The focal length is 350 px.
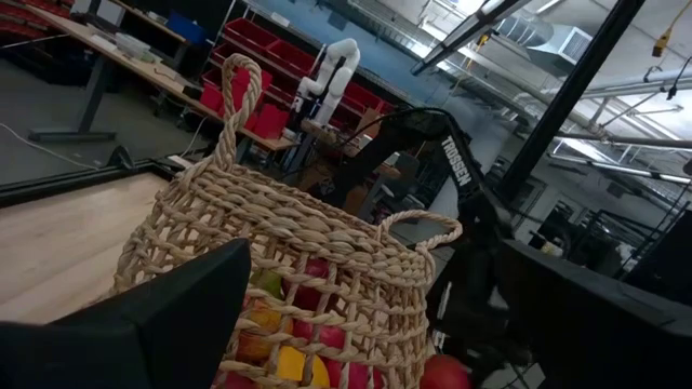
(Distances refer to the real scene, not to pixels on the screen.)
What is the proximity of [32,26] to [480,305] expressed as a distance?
15.756ft

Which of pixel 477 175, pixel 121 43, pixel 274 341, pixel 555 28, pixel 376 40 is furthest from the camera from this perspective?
pixel 376 40

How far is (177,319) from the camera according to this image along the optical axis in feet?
0.220

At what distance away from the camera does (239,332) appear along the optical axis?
0.228 meters

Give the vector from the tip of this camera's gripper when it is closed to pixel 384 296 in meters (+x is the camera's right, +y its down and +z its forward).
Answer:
(0.019, 0.062, 0.178)

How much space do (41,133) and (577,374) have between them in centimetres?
332.4

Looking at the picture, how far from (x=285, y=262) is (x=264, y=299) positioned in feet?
0.098

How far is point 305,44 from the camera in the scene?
177.28 inches

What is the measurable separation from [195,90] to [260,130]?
19.08 inches

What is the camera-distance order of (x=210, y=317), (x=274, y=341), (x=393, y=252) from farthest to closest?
(x=393, y=252)
(x=274, y=341)
(x=210, y=317)

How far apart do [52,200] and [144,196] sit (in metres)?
0.166

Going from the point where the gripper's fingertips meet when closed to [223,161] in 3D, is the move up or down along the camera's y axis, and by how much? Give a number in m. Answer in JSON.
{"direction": "up", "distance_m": 0.051}

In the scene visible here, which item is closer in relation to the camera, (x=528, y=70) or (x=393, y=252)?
(x=393, y=252)

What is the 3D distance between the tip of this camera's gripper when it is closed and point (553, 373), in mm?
53

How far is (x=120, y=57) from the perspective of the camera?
2.255 m

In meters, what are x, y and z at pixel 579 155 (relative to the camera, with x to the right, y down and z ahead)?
(3.354, -0.620, 5.052)

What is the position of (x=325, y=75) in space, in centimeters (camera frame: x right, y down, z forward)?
(-16.7, -91.0, 259.7)

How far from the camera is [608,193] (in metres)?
4.887

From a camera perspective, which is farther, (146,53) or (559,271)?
(146,53)

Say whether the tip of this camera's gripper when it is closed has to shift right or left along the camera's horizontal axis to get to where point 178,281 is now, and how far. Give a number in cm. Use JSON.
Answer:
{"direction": "left", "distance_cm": 4.6}

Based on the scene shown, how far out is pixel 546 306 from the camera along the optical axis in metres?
0.085

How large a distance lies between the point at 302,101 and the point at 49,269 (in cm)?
240.6

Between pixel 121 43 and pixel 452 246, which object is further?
pixel 121 43

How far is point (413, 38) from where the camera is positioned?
16.263 feet

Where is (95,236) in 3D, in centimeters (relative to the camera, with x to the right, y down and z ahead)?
(-37.1, 5.7, 50.9)

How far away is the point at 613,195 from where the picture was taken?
16.003ft

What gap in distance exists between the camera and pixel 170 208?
28.4 cm
